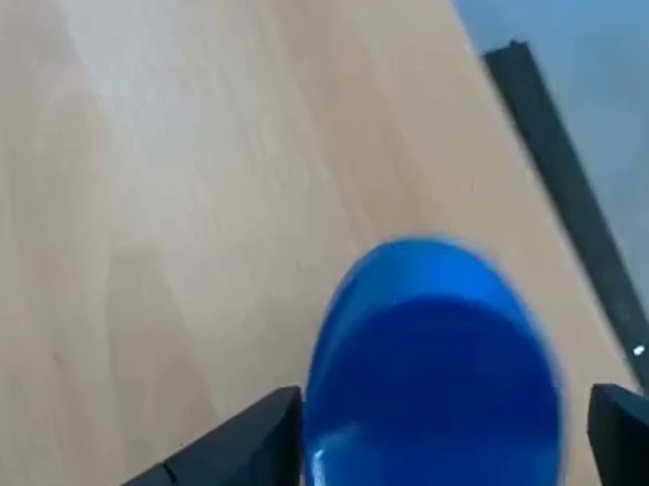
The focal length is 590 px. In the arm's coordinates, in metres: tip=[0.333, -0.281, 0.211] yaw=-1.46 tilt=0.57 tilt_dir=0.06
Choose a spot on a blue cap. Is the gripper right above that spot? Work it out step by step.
Blue cap: at (432, 426)
Spot straight below the gripper: (456, 408)
Offset right in the image: about -0.006 m
Offset up in the image: about -0.003 m
Image right, in the arm's axes = (cos(yaw), sin(yaw)) = (cos(-1.46), sin(-1.46)) = (0.111, -0.994)
Image up, in the arm's axes = (-sin(yaw), cos(yaw)) = (0.994, 0.111)
Move = offset right * image right + offset up * image up = -0.006 * (0.111, -0.994) + (-0.003) * (0.994, 0.111) = (-0.004, 0.006) m
Target = tip + move = (0.333, -0.281) + (-0.004, 0.006) = (0.329, -0.275) m
Length of the move = sqrt((-0.004)^2 + 0.006^2) = 0.007 m
Lined up (within 0.02 m)? 0.007 < 0.02, so yes
